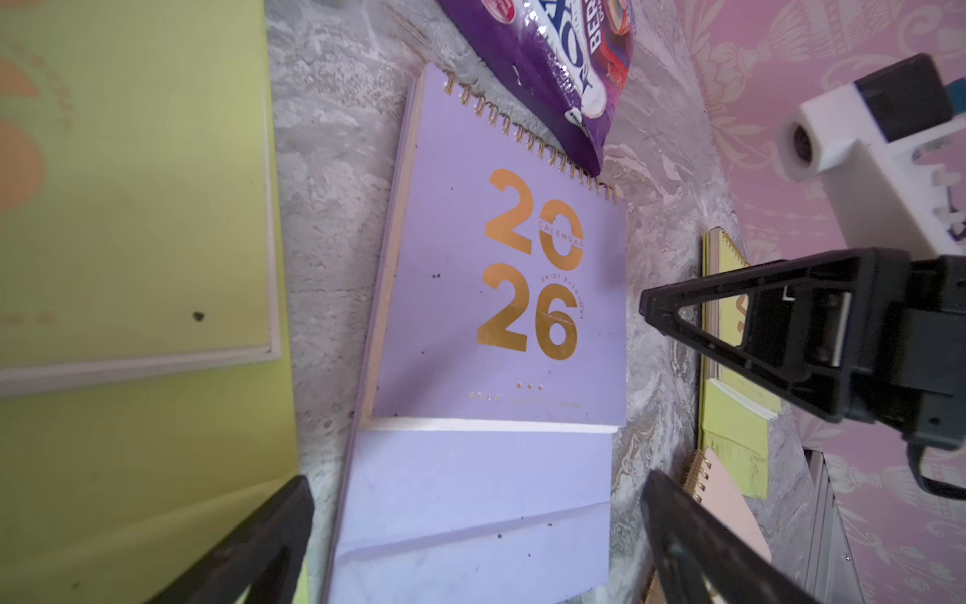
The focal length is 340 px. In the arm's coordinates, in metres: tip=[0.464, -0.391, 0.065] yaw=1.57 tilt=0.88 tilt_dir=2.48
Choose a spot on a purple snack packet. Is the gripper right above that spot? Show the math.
Purple snack packet: pixel (555, 47)
Spot straight below the gripper: (415, 458)
Offset right in the image: about 0.056 m
Offset up in the image: about 0.178 m
Image right, in the arm's axes = (cos(yaw), sin(yaw)) = (cos(1.57), sin(1.57)) = (0.001, 1.000)
Image up, in the arm's axes = (-sin(yaw), cos(yaw)) = (-1.000, 0.001)
Move = offset right * image right + offset up * image up = 0.056 * (0.001, 1.000) + 0.178 * (-1.000, 0.001) = (-0.178, 0.056) m
New position = tip + move = (0.464, -0.391) + (-0.178, 0.056) = (0.286, -0.335) m
Distance to move = sqrt((-0.178)^2 + 0.056^2) = 0.187 m
Lined up (within 0.02 m)? 0.187 >= 0.02, so no
